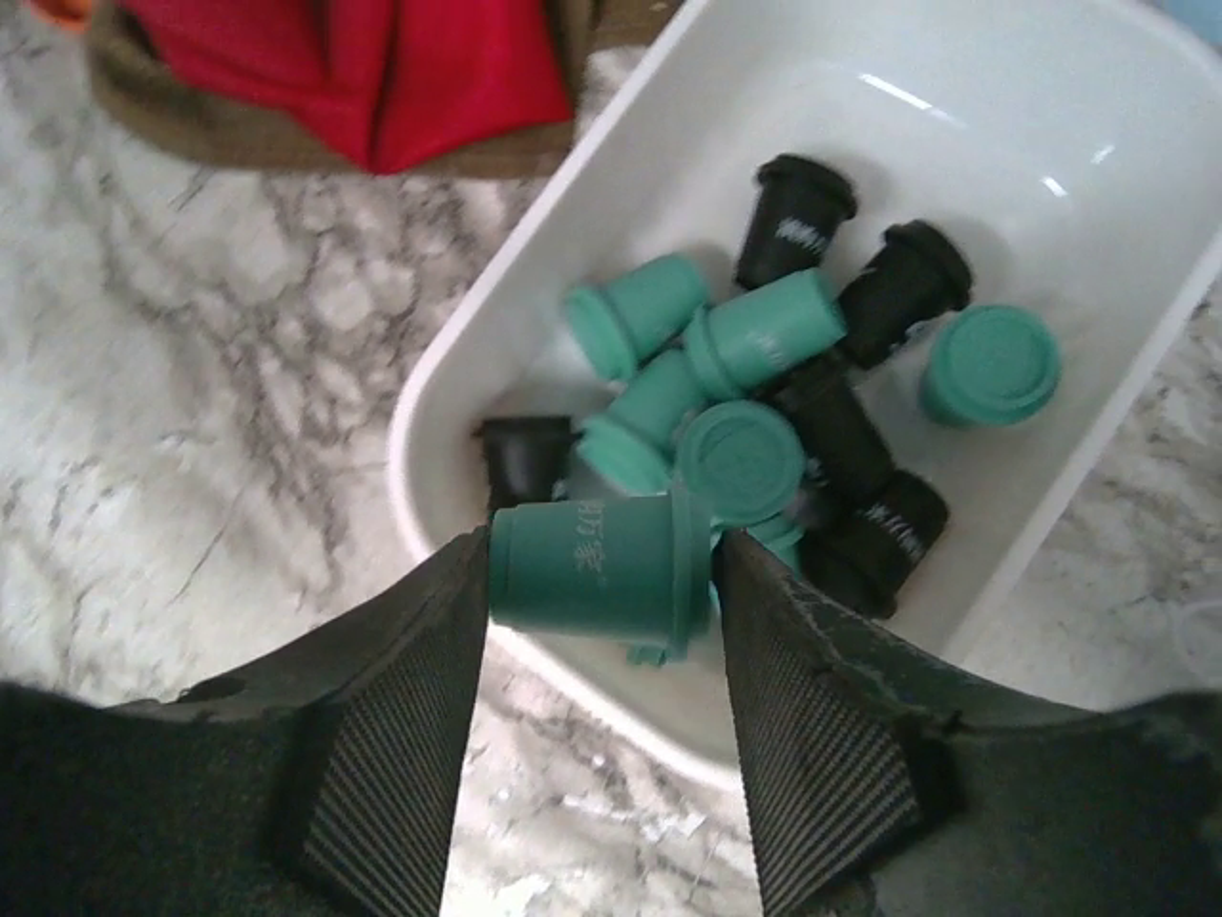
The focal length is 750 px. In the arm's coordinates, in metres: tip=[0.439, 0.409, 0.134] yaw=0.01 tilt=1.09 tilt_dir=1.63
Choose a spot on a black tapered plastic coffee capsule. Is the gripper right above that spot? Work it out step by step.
Black tapered plastic coffee capsule: pixel (808, 199)
Spot straight below the gripper: (586, 553)
Gap right in the image ≈ 0.060 m
Gap up in the image ≈ 0.119 m
Image right, in the arm's axes = (cos(yaw), sin(yaw)) = (cos(0.01), sin(0.01)) = (1.000, 0.010)
Image up, in the arm's axes = (-sin(yaw), cos(yaw)) = (-0.010, 1.000)
Move = gap right × image right + gap up × image up = 0.060 × (1.000, 0.010) + 0.119 × (-0.010, 1.000) = (0.059, 0.120) m
Target = tip + move = (0.439, 0.409) + (0.059, 0.120) = (0.498, 0.529) m
Length of the move = √(0.059² + 0.120²) = 0.134 m
Lined up (within 0.02 m)? 0.134 ≥ 0.02, so no
